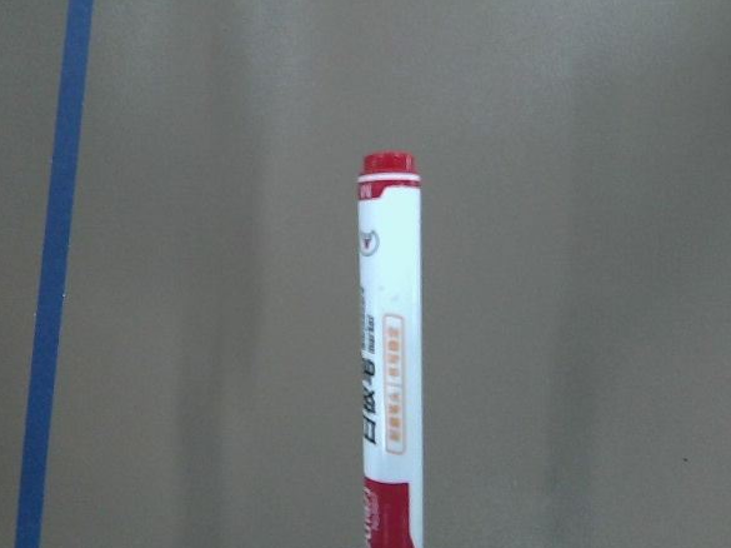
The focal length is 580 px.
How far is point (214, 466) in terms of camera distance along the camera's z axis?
250mm

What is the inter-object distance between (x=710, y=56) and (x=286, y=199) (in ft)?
0.684

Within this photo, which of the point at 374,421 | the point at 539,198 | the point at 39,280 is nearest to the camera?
the point at 374,421

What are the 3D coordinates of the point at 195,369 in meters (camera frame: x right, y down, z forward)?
(-0.073, 0.041, 0.249)

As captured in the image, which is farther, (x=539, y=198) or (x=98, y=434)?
(x=539, y=198)

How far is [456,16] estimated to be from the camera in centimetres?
26.0

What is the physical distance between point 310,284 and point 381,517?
0.137 metres

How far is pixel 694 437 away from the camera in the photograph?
0.897 ft

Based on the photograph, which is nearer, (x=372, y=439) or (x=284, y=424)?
(x=372, y=439)

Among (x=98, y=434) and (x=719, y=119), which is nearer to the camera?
(x=98, y=434)

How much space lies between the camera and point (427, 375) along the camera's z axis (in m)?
0.260

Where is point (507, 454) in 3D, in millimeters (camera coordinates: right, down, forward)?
(65, 82, 264)

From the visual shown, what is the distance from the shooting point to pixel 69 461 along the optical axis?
0.798 ft

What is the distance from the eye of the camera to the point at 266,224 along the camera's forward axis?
0.825 ft

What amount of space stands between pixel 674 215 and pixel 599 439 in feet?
0.359

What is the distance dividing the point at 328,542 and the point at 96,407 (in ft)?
0.382

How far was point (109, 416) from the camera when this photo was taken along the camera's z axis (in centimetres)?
24.5

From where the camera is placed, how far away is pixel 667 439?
0.272m

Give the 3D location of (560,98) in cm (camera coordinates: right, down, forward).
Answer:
(8.8, -8.0, 26.6)

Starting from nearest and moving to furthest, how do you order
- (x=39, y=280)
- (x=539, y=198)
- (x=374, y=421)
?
1. (x=374, y=421)
2. (x=39, y=280)
3. (x=539, y=198)

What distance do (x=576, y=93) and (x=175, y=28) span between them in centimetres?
18.0

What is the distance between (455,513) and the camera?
262 millimetres

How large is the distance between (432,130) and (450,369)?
0.107 metres
